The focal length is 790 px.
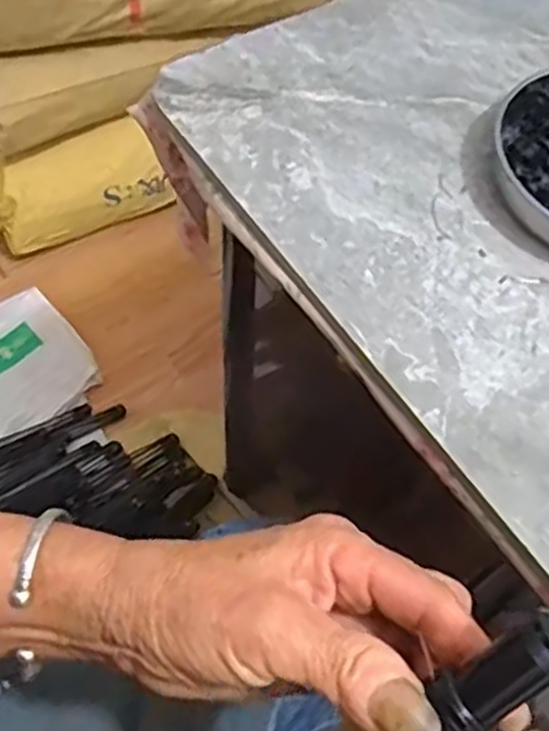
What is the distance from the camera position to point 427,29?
0.528 m

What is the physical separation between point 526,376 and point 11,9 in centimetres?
96.8

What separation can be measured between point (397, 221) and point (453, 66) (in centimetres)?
14.4

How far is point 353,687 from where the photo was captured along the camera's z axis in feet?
0.826

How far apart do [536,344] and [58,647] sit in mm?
266

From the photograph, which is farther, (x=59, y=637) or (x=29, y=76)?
(x=29, y=76)

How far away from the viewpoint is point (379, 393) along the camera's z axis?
1.315 ft

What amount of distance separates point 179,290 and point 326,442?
0.682 m

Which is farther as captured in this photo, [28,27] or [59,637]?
[28,27]

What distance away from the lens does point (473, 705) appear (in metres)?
0.244

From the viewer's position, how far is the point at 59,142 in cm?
126.2

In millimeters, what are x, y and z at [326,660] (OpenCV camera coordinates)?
(17, 93, 254)

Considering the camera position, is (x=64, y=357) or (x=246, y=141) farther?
(x=64, y=357)

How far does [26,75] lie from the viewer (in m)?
1.152

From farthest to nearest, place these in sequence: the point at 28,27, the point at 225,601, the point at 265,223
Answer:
the point at 28,27, the point at 265,223, the point at 225,601

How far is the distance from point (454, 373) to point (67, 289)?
3.610ft

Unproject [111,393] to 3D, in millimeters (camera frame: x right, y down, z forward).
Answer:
(-264, 45, 1283)

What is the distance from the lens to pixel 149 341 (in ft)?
4.346

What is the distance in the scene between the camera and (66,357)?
1.266m

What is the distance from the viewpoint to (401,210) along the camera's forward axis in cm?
44.2

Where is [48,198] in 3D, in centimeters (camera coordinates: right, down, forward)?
(-37.7, -27.9, 130.4)

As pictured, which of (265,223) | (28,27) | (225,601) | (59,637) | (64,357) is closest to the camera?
(225,601)

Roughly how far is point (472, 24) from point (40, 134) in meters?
0.847
